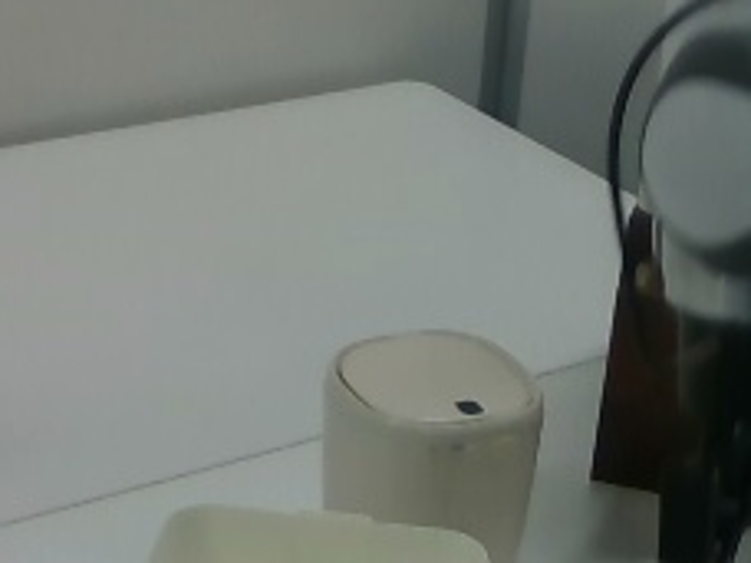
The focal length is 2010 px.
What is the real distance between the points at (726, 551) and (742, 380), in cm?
8.8
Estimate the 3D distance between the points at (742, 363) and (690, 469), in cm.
5.7
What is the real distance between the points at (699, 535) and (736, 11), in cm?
24.9
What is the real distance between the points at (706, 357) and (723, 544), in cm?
9.5
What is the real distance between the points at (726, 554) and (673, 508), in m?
0.040
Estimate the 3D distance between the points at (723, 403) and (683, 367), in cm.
3.2
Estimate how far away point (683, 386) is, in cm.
101.7
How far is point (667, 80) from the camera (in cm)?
83.6
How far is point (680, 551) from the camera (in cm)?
100.3
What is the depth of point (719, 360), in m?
0.988
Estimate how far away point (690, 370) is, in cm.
100.5
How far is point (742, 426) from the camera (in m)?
1.006
